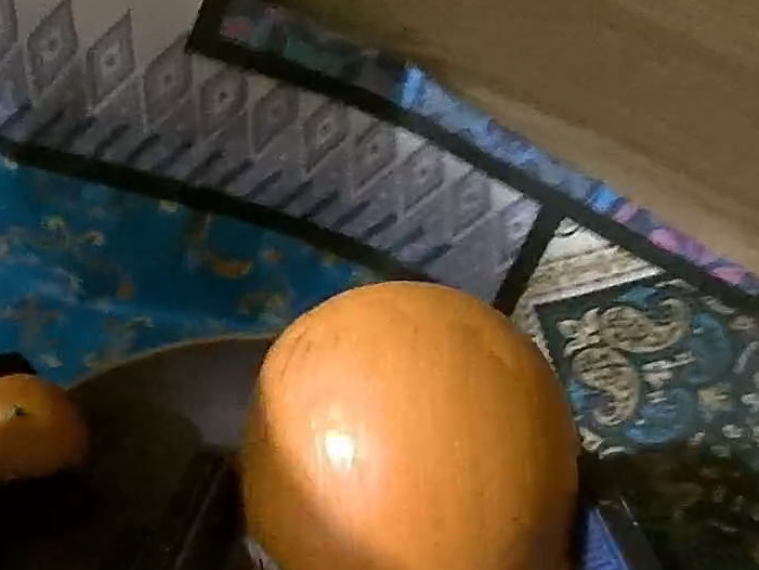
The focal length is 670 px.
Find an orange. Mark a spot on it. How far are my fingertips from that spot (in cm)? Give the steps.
Where the fingertips would meet: at (397, 491), depth: about 12.9 cm
Orange: at (407, 441), depth: about 8.5 cm
Ahead = object depth - fingertip depth = 8.5 - 12.9 = -4.4 cm
Right of the fingertips: about 0.1 cm
Down from the fingertips: about -1.9 cm
Distance = sqrt(ahead^2 + right^2 + down^2) = sqrt((-4.4)^2 + 0.1^2 + (-1.9)^2) = 4.8 cm
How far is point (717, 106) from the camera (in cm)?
16.6
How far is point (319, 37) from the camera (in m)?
0.184
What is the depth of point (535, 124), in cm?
20.3
